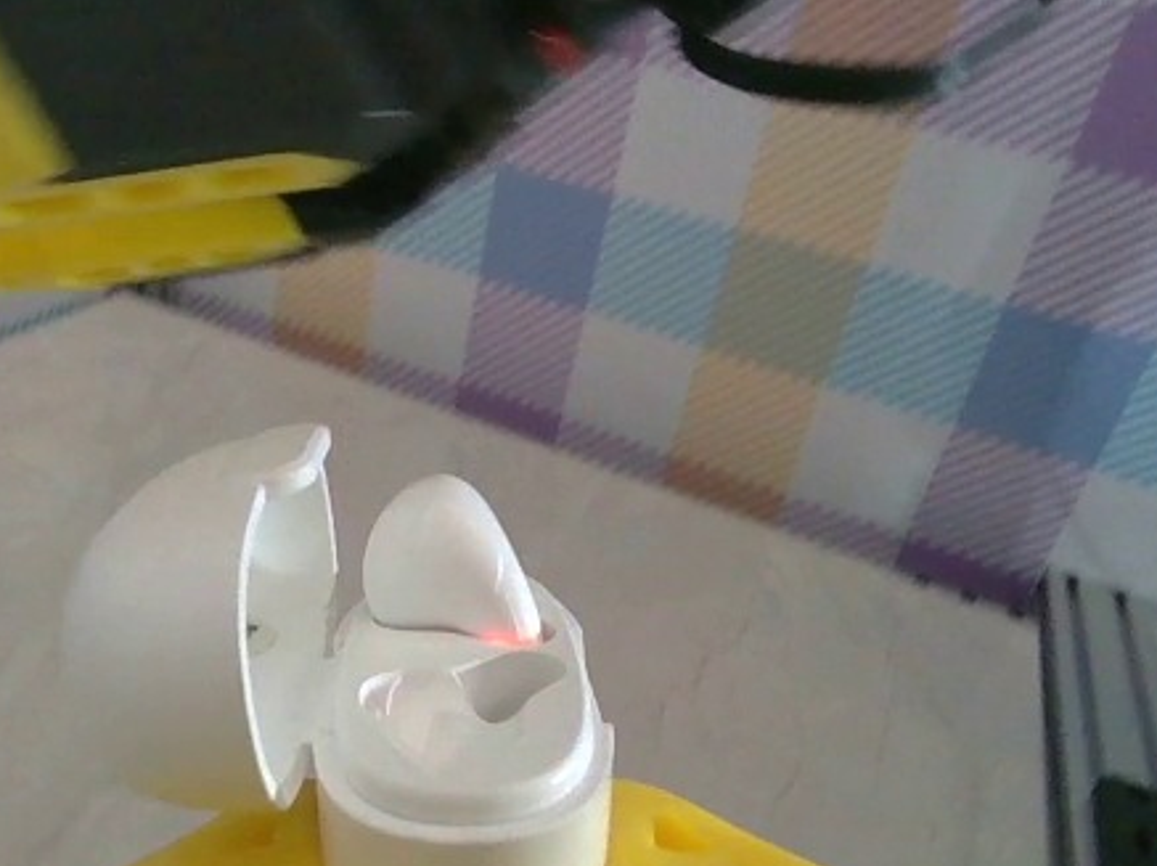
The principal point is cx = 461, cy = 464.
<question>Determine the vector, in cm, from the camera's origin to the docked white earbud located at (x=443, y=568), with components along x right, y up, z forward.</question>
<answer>(-0.1, -0.8, 8.3)</answer>
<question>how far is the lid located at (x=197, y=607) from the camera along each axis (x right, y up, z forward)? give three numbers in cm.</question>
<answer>(-1.6, -0.9, 6.2)</answer>
